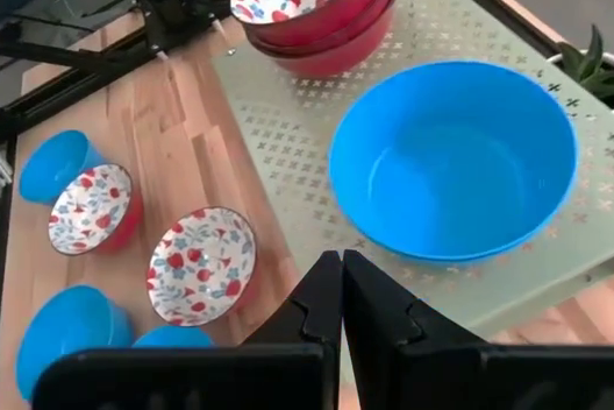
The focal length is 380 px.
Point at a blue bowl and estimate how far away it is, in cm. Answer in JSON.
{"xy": [452, 160], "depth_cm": 23.4}
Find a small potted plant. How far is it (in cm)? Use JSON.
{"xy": [594, 63], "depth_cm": 30.1}
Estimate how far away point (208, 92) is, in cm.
56.5
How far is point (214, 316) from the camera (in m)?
0.364
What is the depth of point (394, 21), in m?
0.319
